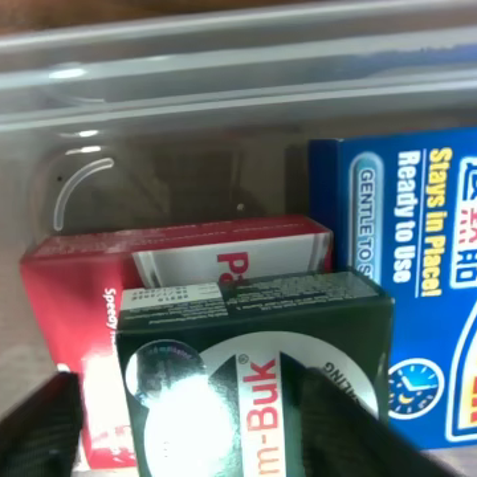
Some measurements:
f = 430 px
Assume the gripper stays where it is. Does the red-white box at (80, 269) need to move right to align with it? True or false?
True.
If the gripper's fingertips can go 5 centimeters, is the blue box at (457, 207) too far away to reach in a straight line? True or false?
True.
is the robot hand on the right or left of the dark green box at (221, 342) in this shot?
Left.
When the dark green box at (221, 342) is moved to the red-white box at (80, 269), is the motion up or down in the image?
Up.
